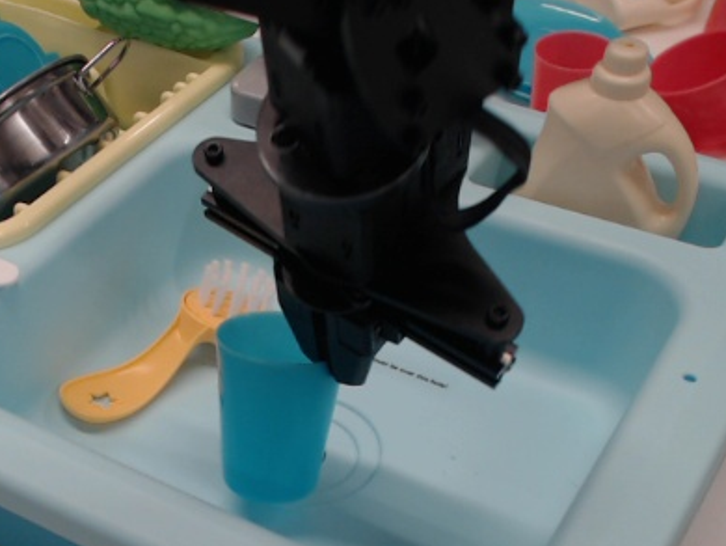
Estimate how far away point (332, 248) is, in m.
0.289
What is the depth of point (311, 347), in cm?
35.3
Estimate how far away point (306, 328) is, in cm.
34.0
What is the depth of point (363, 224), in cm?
26.9
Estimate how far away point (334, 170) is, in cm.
25.0
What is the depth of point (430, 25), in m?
0.211
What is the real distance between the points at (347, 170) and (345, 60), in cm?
3.1
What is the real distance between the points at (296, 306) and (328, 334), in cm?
3.1
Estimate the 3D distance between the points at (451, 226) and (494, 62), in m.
0.066
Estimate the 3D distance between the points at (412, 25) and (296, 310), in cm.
13.2
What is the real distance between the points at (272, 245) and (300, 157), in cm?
6.2
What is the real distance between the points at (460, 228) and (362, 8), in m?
0.110
